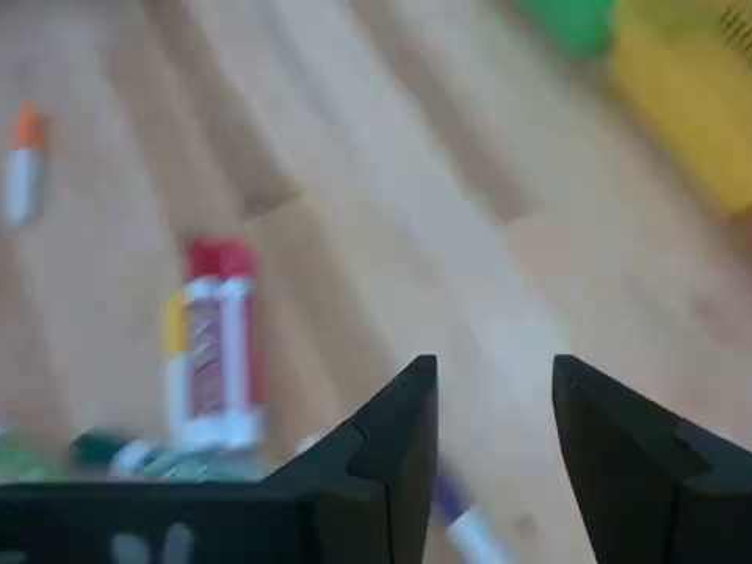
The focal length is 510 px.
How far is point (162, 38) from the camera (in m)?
0.370
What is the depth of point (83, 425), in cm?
27.8
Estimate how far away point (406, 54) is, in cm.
36.3
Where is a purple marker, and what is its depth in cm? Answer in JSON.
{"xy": [461, 511], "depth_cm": 25.3}
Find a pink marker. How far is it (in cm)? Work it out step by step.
Pixel: (245, 394)
Edges: (235, 241), (245, 448)
Apparent size = sqrt((245 - 235)^2 + (448 - 241)^2) = 207 px
Actual size ≈ 11.8 cm
Depth = focal length * actual size / apparent size = 510 * 11.8 / 207 = 29.1 cm
